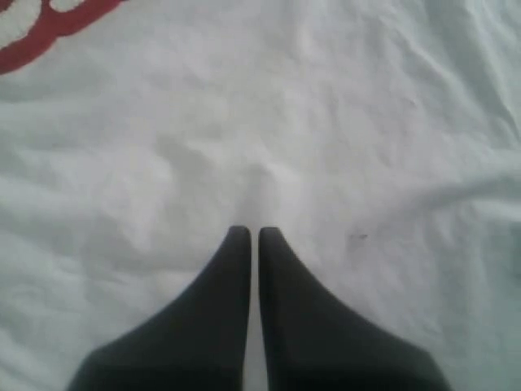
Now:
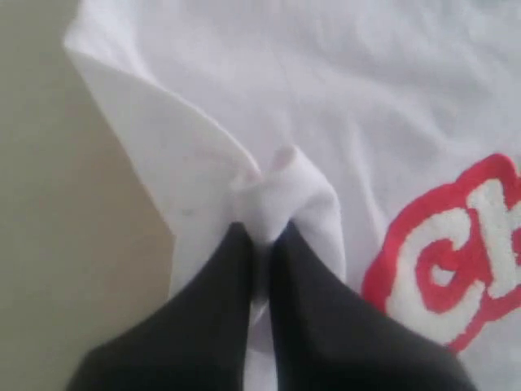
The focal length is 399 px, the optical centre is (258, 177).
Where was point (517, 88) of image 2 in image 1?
out of view
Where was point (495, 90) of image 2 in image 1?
out of view
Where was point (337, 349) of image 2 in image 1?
on the gripper
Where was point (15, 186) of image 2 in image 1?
out of view
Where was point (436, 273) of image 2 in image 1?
out of view
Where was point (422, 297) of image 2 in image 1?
out of view
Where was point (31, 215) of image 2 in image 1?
out of view
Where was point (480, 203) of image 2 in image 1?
out of view
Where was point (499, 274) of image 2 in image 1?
out of view
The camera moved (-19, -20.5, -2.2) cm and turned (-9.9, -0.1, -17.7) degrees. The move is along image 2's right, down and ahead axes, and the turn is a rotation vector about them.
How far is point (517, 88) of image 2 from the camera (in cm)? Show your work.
In image 1: out of view, so can't triangulate
Depth ≈ 19.7 cm
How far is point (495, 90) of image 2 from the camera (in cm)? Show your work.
In image 1: out of view, so can't triangulate
Depth ≈ 19.4 cm
